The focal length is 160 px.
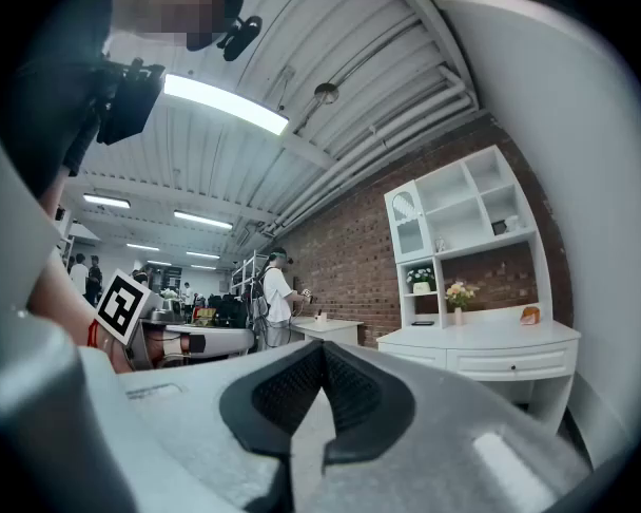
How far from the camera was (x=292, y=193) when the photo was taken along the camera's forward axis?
2867 mm

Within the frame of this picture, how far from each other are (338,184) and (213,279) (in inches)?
206.92

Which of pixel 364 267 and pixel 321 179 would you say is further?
pixel 321 179

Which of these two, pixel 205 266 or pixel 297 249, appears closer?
pixel 297 249

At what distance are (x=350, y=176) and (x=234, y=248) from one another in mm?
4104

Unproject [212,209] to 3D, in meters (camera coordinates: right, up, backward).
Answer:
(-2.127, 0.932, -2.741)

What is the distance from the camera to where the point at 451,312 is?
98.0cm

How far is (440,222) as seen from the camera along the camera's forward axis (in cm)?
112.5

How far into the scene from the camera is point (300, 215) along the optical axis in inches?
111.67

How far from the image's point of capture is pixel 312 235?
9.057 feet

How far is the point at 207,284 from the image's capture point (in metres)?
4.85

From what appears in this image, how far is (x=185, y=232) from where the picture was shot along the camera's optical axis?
3.81m

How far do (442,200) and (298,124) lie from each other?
5.754 ft

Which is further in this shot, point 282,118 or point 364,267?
point 364,267

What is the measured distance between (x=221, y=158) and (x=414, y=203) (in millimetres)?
2558

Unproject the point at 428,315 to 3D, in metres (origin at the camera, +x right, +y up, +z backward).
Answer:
(0.881, -0.475, -1.104)

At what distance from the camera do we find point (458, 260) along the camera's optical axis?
1.05 m
